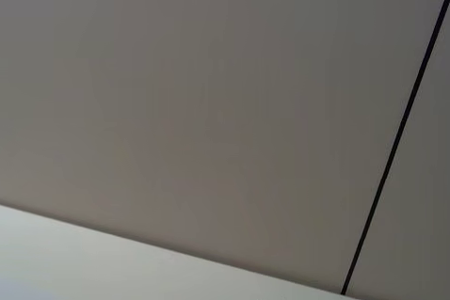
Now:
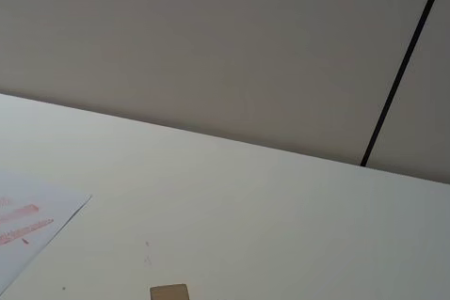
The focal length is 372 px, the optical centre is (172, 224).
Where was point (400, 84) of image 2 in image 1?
[367, 236]
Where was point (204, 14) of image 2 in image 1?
[215, 176]
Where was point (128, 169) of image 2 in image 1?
[151, 294]
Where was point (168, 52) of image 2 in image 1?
[185, 198]
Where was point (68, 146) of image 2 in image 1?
[100, 270]
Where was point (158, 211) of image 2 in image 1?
out of view
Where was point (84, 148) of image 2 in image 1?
[113, 272]
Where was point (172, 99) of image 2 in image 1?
[186, 232]
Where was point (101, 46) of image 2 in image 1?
[130, 189]
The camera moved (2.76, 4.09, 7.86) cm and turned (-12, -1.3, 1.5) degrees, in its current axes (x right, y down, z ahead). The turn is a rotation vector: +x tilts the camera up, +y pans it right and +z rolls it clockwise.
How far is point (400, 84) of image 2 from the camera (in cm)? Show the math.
In image 1: (367, 236)
Lens distortion: small
With the camera's turn undone = (367, 236) rotated by (12, 1.3, -1.5) degrees = (381, 152)
Disparity in y = 152 − 84 = 68 px
Pixels from centre = 152 − 224 = -72 px
Depth = (focal length × move down − pixels from centre × move ahead) ÷ disparity = (372 × 4.09 − (-72) × 7.86) ÷ 68 = (1521.48 − (-565.92)) ÷ 68 = 2087.4 ÷ 68 = 30.7 cm
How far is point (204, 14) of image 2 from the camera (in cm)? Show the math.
In image 1: (215, 176)
Lens distortion: small
With the camera's turn undone = (215, 176) rotated by (12, 1.3, -1.5) degrees = (224, 92)
Disparity in y = 92 − 14 = 78 px
Pixels from centre = 92 − 224 = -132 px
Depth = (focal length × move down − pixels from centre × move ahead) ÷ disparity = (372 × 4.09 − (-132) × 7.86) ÷ 78 = (1521.48 − (-1037.52)) ÷ 78 = 2559 ÷ 78 = 32.8 cm
